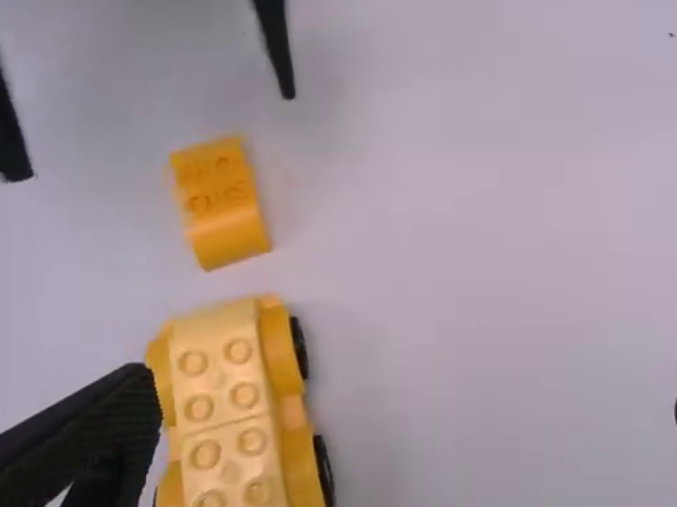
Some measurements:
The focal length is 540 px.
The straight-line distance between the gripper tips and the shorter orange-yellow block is 169 millimeters.
